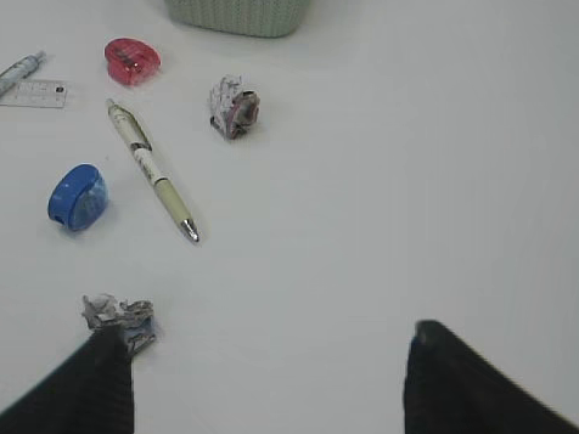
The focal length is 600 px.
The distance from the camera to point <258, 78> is 50.1 cm.
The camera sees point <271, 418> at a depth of 32.9 cm.
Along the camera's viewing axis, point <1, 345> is 33.8 cm out.
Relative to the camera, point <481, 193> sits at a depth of 44.5 cm.
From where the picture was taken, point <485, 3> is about 60.0 cm away.
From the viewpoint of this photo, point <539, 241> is 42.3 cm away.
